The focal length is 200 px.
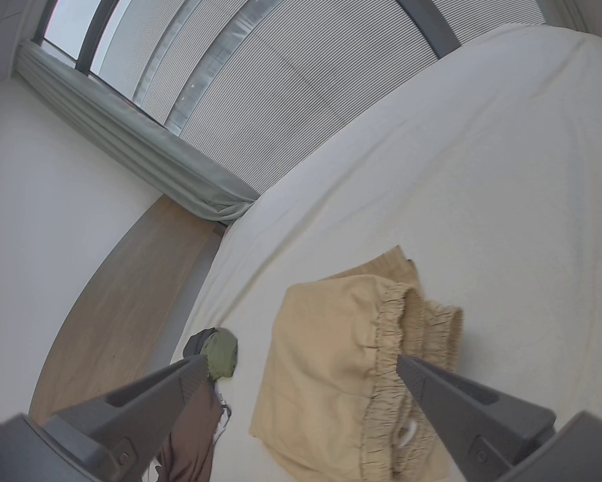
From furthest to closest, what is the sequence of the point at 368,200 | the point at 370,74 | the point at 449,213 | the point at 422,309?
the point at 370,74
the point at 368,200
the point at 449,213
the point at 422,309

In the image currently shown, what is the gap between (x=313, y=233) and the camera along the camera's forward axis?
0.45m

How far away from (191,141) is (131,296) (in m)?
0.91

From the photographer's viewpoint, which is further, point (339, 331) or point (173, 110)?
point (173, 110)

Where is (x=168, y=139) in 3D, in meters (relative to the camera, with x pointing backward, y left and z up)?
(-0.935, 0.720, 0.564)

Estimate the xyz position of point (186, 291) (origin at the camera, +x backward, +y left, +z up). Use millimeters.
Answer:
(-930, 580, -248)

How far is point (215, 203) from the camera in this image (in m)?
1.15

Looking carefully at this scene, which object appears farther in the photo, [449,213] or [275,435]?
[449,213]

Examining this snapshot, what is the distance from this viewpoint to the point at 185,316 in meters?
0.86

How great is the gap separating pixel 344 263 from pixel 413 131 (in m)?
0.35

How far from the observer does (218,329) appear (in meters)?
0.46

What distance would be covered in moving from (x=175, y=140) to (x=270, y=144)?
0.54 meters

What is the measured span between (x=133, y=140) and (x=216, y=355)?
1220 mm

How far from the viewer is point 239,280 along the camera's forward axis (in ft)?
2.00

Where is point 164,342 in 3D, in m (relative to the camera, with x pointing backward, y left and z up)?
(-0.732, 0.611, -0.439)

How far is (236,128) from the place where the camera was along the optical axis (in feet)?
3.38

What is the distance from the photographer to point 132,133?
861 mm

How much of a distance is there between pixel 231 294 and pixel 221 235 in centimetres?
76.1

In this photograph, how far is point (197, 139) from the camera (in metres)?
1.06

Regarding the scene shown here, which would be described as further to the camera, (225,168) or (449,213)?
(225,168)

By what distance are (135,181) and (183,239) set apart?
514 millimetres

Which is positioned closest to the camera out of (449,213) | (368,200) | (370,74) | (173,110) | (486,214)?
(486,214)

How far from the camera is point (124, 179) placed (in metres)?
0.98
